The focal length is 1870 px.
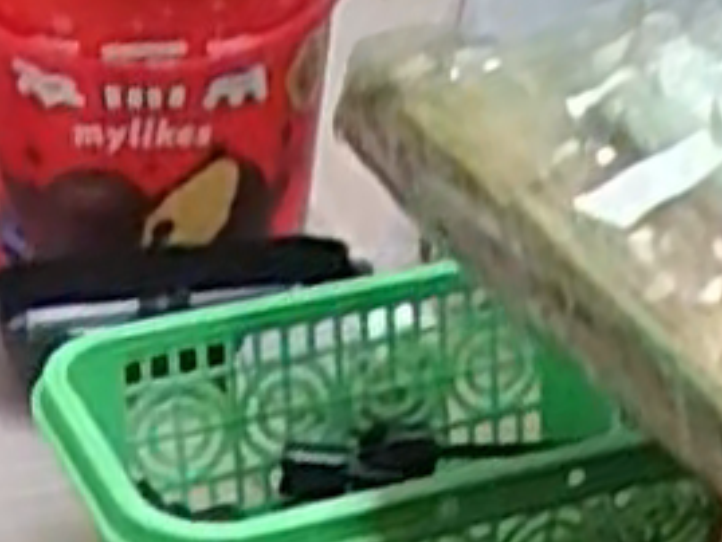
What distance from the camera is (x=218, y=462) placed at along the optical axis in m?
0.462

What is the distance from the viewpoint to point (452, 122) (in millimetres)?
360

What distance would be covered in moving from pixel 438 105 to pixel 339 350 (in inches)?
4.62

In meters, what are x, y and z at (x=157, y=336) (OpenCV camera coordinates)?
(-0.049, 0.016, 0.443)

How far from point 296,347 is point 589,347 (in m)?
0.167

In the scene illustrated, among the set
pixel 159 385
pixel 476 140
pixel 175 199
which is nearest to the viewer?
pixel 476 140

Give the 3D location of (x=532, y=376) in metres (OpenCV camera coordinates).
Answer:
(0.044, 0.027, 0.492)

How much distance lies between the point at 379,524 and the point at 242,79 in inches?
7.43

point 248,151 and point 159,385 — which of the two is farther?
point 248,151

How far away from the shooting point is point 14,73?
0.534m

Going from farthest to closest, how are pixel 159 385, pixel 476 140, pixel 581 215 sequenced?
pixel 159 385, pixel 476 140, pixel 581 215

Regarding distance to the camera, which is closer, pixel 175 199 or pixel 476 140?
pixel 476 140

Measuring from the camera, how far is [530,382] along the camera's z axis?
19.37 inches

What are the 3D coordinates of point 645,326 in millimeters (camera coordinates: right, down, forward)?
(42, 8, 289)

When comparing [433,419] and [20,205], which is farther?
[20,205]

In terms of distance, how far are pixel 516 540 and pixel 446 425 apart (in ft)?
0.252

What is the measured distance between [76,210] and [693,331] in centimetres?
30.4

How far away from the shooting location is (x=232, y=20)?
0.526 meters

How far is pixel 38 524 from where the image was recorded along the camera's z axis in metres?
0.467

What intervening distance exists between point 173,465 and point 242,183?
0.392 feet

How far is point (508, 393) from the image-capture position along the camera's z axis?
1.613 feet

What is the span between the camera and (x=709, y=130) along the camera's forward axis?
1.047 ft

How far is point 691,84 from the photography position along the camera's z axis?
0.335 meters
